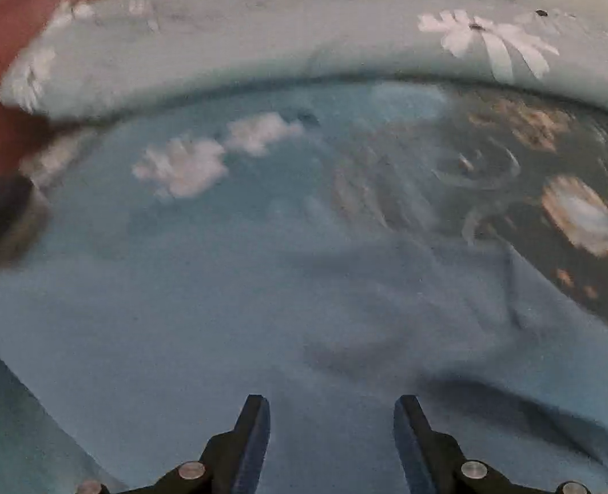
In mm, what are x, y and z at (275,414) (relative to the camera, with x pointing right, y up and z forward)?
(-15, -80, 156)

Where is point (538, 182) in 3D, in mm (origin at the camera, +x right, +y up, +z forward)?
(178, 59, 227)

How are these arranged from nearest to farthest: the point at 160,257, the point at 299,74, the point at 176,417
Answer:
the point at 176,417 < the point at 160,257 < the point at 299,74

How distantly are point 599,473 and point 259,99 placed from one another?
1.659ft

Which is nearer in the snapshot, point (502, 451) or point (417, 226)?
point (502, 451)

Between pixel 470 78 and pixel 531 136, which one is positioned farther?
pixel 470 78

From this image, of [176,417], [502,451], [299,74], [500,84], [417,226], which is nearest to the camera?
[502,451]

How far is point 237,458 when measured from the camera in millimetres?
76

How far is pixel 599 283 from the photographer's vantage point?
0.157m

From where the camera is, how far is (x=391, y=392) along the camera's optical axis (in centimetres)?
15.0

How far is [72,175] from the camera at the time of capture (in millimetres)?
497

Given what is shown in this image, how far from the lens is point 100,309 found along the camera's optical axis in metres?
0.249

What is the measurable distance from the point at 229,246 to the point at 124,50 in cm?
74.5

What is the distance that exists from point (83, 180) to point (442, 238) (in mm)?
507

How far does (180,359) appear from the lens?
0.639 feet

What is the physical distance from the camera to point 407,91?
14.55 inches

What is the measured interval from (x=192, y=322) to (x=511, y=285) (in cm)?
19.4

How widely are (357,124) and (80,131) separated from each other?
70.6cm

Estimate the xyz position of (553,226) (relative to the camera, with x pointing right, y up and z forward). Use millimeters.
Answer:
(166, 22, 195)

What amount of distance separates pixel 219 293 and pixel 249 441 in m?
0.145

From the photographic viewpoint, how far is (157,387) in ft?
0.606

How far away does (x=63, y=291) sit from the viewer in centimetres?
28.7

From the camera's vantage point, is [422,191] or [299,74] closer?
[422,191]
